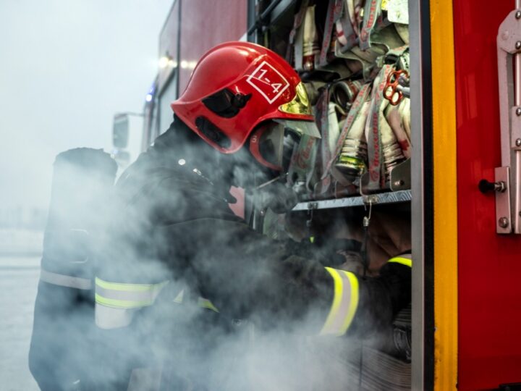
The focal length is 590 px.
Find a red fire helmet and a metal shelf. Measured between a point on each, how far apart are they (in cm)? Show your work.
Red fire helmet: at (242, 95), depth ≈ 145.8 cm
Metal shelf: at (357, 201), depth ≈ 152.4 cm
Offset across the image ≈ 39.5 cm
Depth offset = 152.4 − 145.8 = 6.6 cm
Distance = √(offset across the image² + depth offset²) = √(39.5² + 6.6²) = 40.0 cm
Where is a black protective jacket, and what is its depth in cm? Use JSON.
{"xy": [210, 261], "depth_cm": 119.2}
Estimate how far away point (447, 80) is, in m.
1.087
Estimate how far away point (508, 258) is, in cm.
109.4
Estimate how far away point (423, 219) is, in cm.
107.3
